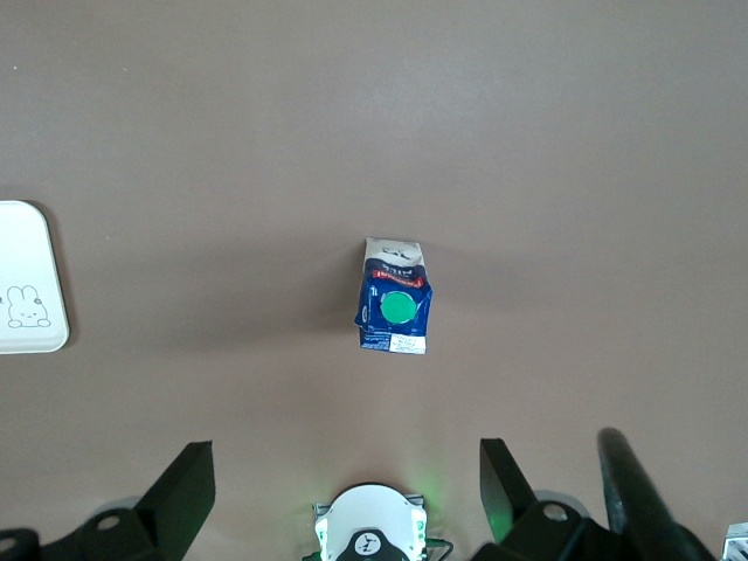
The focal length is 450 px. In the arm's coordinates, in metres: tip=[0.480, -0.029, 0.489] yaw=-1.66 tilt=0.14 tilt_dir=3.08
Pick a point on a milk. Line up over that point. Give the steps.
Milk: at (395, 307)
Going straight down, the gripper lands at: (363, 236)
Offset right in the image ≈ 0.034 m
Offset up in the image ≈ -0.041 m
Image right, in the arm's axes = (cos(yaw), sin(yaw)) = (cos(-1.66), sin(-1.66)) = (-0.089, -0.996)
Image up, in the arm's axes = (-sin(yaw), cos(yaw)) = (0.996, -0.089)
Move = offset right · image right + offset up · image up = 0.034 · (-0.089, -0.996) + (-0.041) · (0.996, -0.089) = (-0.044, -0.030) m
Target = tip + move = (0.480, -0.029) + (-0.044, -0.030) = (0.436, -0.059) m
Length of the move = √((-0.044)² + (-0.030)²) = 0.053 m
Already lined up (within 0.02 m)? 0.053 ≥ 0.02, so no
